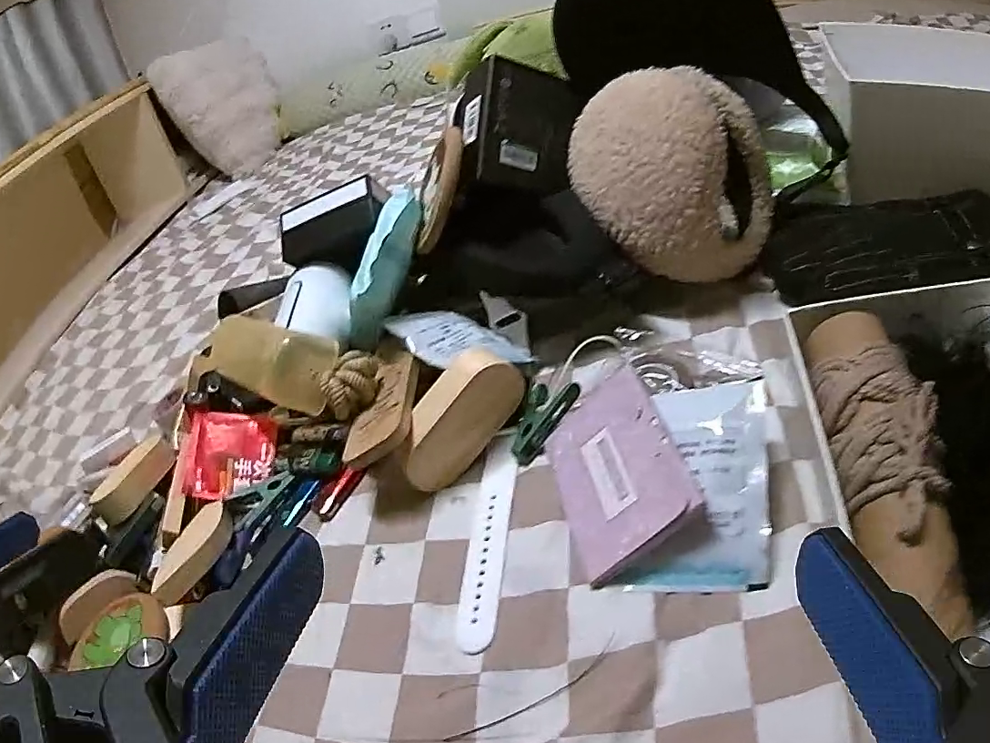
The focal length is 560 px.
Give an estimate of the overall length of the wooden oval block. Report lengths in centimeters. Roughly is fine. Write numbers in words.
eight centimetres
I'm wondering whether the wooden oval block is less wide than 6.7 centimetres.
yes
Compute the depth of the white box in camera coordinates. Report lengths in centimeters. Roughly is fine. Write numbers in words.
thirty centimetres
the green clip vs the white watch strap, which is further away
the green clip
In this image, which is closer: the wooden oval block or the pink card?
the pink card
